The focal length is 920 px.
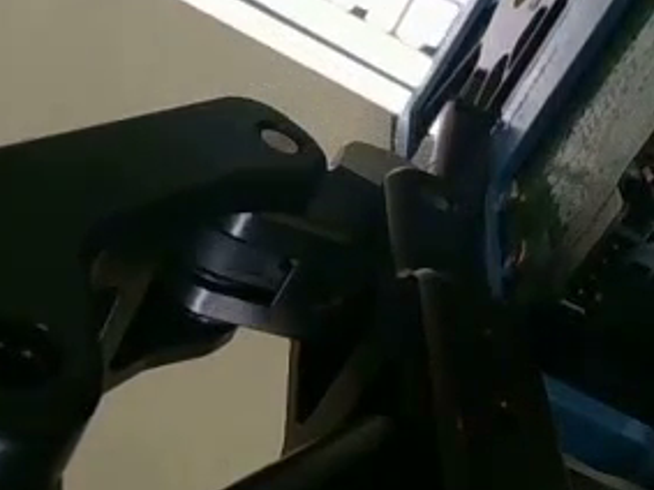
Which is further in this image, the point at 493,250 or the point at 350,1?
the point at 350,1

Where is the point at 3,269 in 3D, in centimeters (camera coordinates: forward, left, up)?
(8.1, 2.6, -0.2)

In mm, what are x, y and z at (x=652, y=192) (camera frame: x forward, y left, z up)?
(108, -40, 6)

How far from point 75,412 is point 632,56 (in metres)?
0.083

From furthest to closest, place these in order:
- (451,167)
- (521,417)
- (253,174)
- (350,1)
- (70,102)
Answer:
(70,102) → (350,1) → (451,167) → (253,174) → (521,417)

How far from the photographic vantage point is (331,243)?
11.3 cm

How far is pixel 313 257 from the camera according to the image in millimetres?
112

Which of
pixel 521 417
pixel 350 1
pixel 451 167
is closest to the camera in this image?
pixel 521 417

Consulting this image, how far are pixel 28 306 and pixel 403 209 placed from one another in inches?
2.02

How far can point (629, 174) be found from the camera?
0.109 meters

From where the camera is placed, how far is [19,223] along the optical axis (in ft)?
0.285

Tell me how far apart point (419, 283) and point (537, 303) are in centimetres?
2.4

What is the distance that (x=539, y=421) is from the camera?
0.283 ft

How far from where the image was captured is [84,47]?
53.74 inches

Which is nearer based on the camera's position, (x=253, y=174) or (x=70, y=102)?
(x=253, y=174)

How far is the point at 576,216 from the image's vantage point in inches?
4.56

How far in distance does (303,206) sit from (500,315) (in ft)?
0.097

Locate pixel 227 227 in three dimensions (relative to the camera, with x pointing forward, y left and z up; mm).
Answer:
(108, 11, 2)

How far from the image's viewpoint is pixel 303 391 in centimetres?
11.2

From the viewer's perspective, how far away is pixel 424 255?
109mm

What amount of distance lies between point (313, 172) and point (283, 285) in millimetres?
15

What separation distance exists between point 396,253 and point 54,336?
4.3 cm
